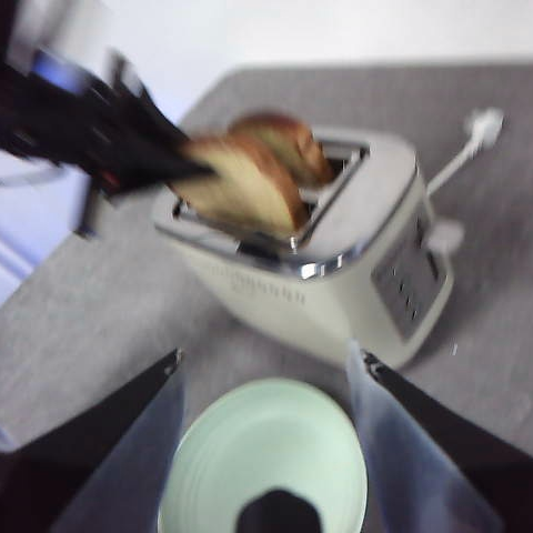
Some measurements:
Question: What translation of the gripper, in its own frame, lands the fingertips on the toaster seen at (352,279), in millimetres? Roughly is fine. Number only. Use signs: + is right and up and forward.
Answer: (+60, -68, +218)

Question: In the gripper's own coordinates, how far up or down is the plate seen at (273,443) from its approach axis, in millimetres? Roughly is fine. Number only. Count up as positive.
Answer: -265

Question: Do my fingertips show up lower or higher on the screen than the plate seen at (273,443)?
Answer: higher

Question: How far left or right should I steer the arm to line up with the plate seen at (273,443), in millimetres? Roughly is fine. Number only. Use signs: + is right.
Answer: +3

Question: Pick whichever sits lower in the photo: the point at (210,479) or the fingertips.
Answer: the point at (210,479)

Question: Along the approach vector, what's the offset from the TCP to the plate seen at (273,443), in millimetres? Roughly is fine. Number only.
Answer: 275

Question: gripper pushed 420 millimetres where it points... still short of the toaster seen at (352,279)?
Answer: no

